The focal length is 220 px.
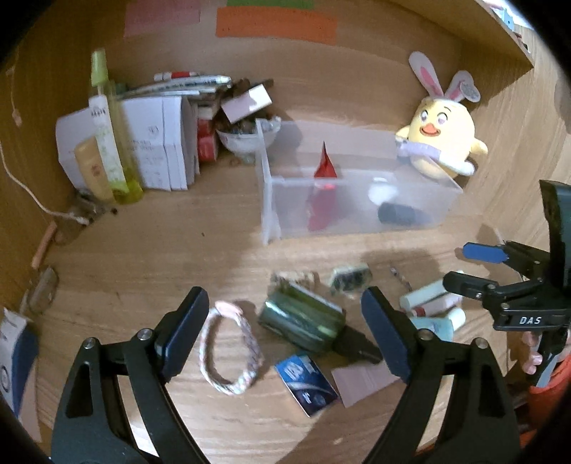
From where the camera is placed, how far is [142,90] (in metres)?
0.213

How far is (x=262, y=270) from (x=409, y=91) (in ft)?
1.561

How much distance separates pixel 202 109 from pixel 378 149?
28.6 cm

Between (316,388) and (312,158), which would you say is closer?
(316,388)

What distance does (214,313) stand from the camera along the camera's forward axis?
0.532ft

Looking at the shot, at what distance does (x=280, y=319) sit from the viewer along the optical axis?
0.132 metres

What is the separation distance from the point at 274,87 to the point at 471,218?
44.4 cm

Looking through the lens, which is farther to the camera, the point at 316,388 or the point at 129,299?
the point at 129,299

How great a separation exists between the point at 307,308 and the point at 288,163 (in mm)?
253

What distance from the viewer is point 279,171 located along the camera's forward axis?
12.86 inches

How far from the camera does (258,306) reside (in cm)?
17.7

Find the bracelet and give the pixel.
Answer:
[228, 349]

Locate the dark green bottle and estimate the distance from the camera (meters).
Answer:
[303, 317], 0.132 meters

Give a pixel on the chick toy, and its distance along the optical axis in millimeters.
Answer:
[442,142], 301 millimeters

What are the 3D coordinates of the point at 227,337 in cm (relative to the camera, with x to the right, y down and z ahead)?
(-4.6, 8.4, 15.4)

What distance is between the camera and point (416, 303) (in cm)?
17.2

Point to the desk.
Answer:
(142, 271)

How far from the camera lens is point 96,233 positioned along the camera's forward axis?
21.0 centimetres

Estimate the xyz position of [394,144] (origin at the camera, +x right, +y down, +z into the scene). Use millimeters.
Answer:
(192, -152, 330)

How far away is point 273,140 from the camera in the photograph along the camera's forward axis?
0.302 meters

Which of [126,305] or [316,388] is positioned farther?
[126,305]
